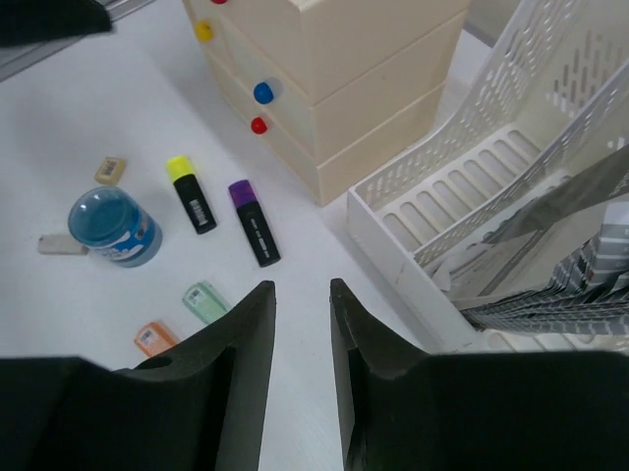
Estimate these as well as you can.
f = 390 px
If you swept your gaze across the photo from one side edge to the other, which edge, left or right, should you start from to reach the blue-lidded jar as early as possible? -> left
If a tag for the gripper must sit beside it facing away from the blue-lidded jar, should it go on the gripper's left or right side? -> right
